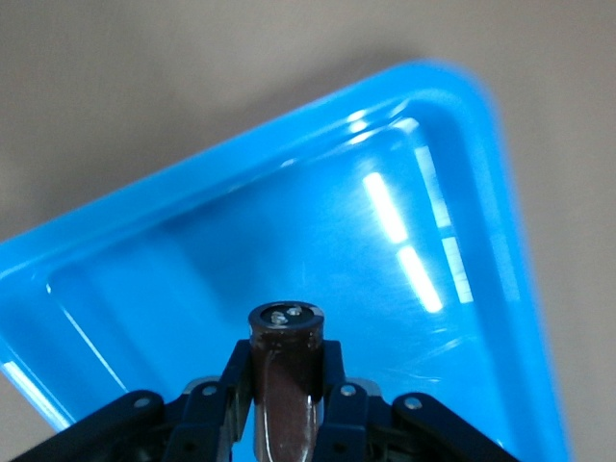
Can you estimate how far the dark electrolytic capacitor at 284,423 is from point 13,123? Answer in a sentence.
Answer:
In the real scene, point 13,123 and the dark electrolytic capacitor at 284,423 are separated by 18.2 cm, point to point.
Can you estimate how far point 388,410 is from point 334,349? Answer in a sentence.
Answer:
In the real scene, point 334,349 and point 388,410 are separated by 4.0 cm, point to point.
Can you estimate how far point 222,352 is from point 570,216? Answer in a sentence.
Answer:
In the real scene, point 570,216 and point 222,352 are separated by 21.5 cm, point to point.
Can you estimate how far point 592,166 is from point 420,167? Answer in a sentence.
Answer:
In the real scene, point 420,167 and point 592,166 are separated by 10.0 cm, point to point.
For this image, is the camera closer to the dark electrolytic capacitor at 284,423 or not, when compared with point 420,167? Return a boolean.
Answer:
true
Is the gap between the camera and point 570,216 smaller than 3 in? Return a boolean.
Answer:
false
